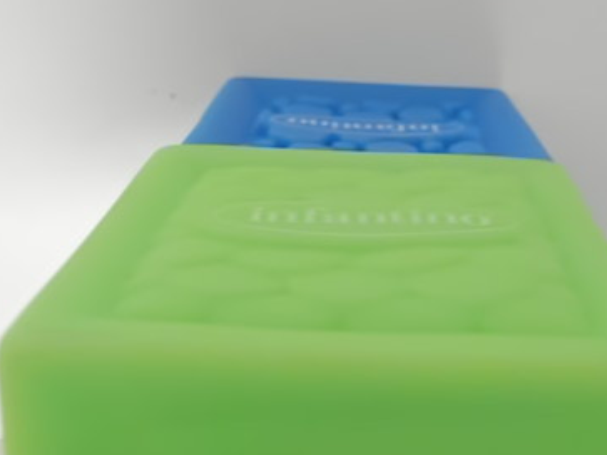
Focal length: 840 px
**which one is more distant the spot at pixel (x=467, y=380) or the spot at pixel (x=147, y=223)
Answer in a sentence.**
Comparing the spot at pixel (x=147, y=223) and the spot at pixel (x=467, y=380), the more distant object is the spot at pixel (x=147, y=223).

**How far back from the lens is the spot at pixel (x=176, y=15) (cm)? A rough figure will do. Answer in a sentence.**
The depth at the spot at pixel (x=176, y=15) is 16 centimetres.

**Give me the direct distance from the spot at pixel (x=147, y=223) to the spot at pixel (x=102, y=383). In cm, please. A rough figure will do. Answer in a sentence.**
The spot at pixel (x=147, y=223) and the spot at pixel (x=102, y=383) are 2 centimetres apart.

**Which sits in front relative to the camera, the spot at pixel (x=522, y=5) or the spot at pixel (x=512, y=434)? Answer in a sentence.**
In this photo, of the spot at pixel (x=522, y=5) and the spot at pixel (x=512, y=434), the one closer to the camera is the spot at pixel (x=512, y=434).

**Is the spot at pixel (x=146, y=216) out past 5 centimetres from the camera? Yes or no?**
Yes

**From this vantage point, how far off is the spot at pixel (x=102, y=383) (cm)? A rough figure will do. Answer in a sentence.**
The spot at pixel (x=102, y=383) appears at a camera distance of 7 centimetres.

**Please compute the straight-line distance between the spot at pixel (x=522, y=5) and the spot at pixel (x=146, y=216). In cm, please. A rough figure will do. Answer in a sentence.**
distance from the spot at pixel (x=522, y=5) to the spot at pixel (x=146, y=216) is roughly 9 centimetres

